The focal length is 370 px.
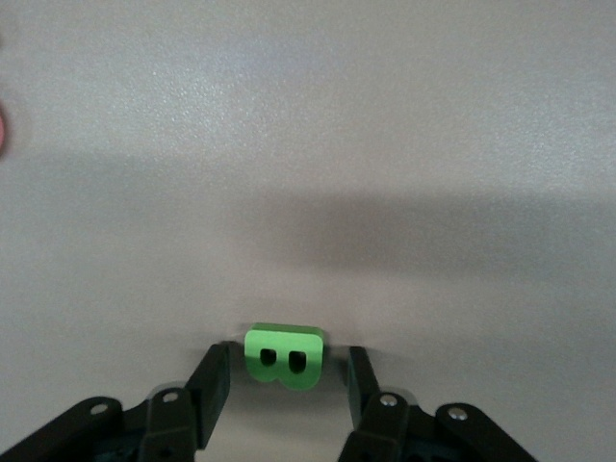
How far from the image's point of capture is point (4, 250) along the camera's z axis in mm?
154

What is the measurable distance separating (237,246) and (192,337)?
4.4 cm

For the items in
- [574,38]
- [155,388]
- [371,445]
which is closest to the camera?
[371,445]

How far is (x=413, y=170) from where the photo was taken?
13.9 centimetres

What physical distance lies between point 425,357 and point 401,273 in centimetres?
3.7

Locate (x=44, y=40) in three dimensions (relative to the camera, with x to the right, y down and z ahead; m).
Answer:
(-0.099, -0.073, 0.138)

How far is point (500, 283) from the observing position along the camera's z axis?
145 millimetres

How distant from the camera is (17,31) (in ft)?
0.454

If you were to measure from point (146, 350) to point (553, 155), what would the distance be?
0.179m

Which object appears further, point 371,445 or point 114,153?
point 114,153

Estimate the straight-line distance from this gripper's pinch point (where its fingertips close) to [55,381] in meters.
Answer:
0.103

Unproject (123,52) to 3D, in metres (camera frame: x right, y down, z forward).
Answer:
(-0.070, -0.068, 0.137)

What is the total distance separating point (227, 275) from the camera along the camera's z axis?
0.151m

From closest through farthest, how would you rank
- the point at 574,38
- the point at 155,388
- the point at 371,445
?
1. the point at 371,445
2. the point at 574,38
3. the point at 155,388

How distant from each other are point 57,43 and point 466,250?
173 millimetres

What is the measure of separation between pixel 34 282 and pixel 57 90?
7.9 cm

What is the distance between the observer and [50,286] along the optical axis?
0.513 ft

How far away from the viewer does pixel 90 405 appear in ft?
0.347

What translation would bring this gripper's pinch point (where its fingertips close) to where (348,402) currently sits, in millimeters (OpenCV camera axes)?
(26, 9, -7)

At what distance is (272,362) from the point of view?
151 millimetres

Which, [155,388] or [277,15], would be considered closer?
[277,15]

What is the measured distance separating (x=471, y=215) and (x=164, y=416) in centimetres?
12.3

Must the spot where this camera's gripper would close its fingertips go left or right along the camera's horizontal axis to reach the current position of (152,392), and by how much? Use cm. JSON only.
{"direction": "left", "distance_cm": 5.9}

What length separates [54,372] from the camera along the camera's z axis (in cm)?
16.4

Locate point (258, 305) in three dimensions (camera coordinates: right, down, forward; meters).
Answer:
(-0.021, 0.029, 0.152)
